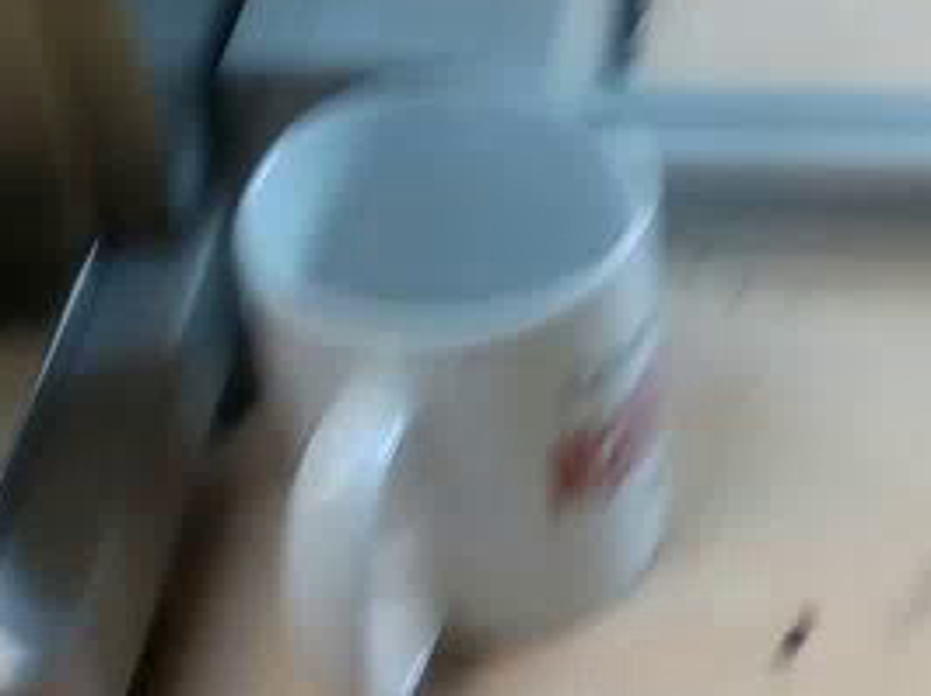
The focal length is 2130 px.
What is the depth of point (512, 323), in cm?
38.5
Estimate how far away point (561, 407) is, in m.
0.40
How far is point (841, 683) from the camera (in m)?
0.43
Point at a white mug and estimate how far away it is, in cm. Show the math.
Location: (449, 253)
Endpoints: (444, 97), (460, 632)
Apparent size = √((460 − 444)² + (632 − 97)²) = 535 px
Real size ≈ 11.1 cm
Distance = focal length × real size ÷ apparent size = 2130 × 11.1 ÷ 535 = 44.2 cm
